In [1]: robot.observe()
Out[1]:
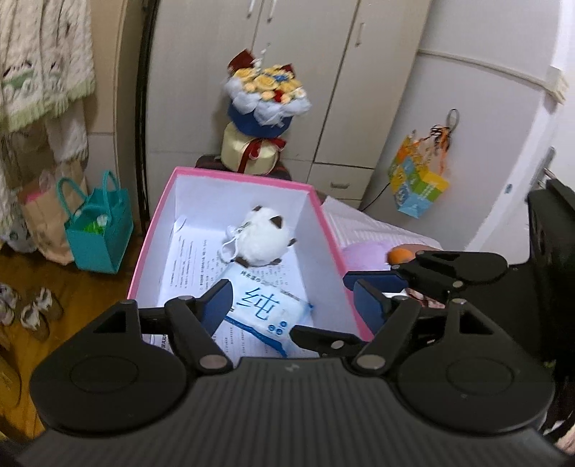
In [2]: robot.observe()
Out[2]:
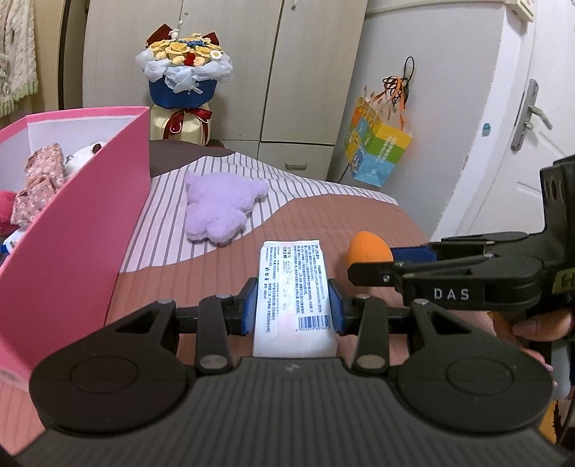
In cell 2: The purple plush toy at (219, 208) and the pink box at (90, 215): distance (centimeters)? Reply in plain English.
Looks like 12.7 cm.

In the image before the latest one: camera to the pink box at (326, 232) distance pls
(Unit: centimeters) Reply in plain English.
Roughly 32.7 cm.

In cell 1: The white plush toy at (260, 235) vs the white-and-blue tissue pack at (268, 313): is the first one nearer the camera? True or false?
false

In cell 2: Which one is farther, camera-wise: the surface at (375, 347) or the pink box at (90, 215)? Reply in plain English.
Looks like the pink box at (90, 215).

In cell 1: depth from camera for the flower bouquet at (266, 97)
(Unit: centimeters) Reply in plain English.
Close to 65.6 cm.

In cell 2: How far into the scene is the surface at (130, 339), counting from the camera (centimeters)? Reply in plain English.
It's roughly 6.0 cm from the lens.

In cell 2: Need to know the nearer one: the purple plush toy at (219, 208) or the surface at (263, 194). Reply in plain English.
That would be the purple plush toy at (219, 208).

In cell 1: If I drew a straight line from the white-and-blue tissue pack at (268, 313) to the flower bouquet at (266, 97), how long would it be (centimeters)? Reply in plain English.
Just about 56.5 cm.

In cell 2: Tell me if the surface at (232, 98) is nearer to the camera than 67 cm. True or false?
false

